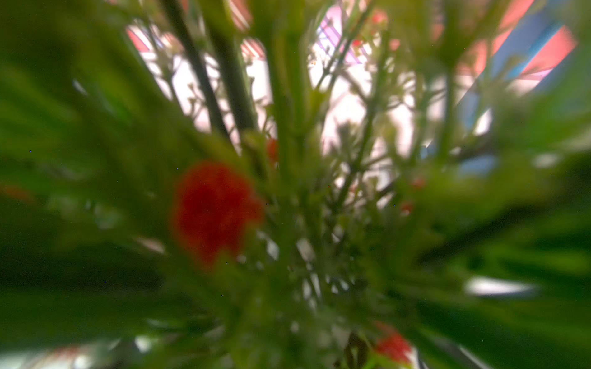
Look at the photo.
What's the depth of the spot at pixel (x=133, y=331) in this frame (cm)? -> 9.3 centimeters, roughly.
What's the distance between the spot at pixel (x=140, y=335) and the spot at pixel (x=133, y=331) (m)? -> The distance is about 0.004 meters.
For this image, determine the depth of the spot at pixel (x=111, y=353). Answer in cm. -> The camera is 12.7 centimeters from the spot at pixel (x=111, y=353).
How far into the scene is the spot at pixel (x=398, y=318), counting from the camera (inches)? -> I'd say 3.3 inches.
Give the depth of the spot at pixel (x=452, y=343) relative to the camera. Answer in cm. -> It's roughly 10.2 centimeters from the lens.
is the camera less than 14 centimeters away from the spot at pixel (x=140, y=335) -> yes
